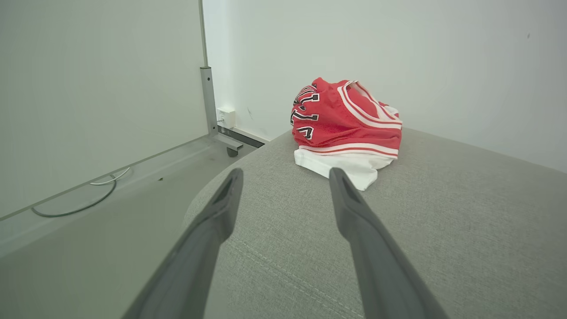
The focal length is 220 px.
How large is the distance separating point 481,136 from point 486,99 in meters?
0.104

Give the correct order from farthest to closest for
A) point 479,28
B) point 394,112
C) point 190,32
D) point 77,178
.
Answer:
point 190,32, point 77,178, point 479,28, point 394,112

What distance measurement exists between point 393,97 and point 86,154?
38.57 inches

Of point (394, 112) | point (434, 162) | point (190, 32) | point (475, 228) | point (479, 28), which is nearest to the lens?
point (475, 228)

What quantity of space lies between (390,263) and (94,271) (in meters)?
0.731

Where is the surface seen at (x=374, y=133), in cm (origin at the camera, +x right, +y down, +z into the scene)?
(14.5, -5.8, 34.2)

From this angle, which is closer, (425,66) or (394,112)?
(394,112)

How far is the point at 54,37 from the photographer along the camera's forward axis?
493 millimetres

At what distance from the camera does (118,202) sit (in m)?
0.741

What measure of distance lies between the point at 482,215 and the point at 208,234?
33.1 cm

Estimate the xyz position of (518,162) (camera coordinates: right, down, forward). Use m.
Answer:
(0.424, -0.012, 0.367)

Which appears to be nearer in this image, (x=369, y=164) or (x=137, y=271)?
(x=369, y=164)

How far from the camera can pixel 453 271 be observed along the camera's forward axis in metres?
0.208

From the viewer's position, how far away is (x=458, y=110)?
596 mm

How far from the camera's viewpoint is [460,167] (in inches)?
13.43

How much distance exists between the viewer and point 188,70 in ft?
2.688

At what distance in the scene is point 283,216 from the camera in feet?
0.876

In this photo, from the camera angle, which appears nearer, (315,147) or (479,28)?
(315,147)

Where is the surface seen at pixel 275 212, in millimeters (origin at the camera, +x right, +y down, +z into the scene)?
(-11, 55, 273)

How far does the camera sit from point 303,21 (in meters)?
0.731

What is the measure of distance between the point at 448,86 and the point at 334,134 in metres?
0.489

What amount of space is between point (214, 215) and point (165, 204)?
0.793m

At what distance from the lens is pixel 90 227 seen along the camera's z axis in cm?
63.7
